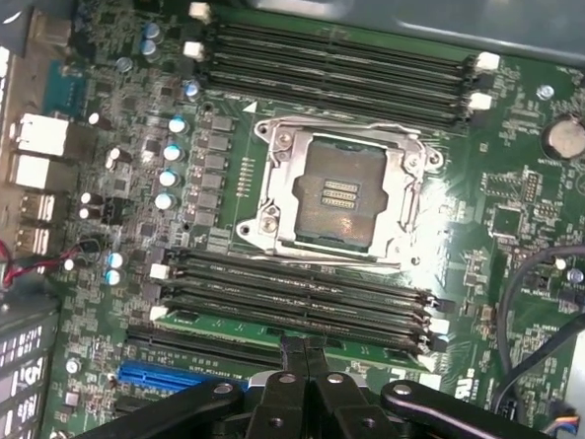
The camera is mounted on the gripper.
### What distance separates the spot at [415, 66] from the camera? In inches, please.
8.3 inches

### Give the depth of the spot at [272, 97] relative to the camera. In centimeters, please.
21.1 centimeters

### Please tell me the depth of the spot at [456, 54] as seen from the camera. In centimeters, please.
20.9 centimeters

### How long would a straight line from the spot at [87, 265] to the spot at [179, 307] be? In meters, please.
0.058 meters

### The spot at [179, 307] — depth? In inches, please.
8.2 inches

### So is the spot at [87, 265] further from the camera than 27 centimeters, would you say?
No

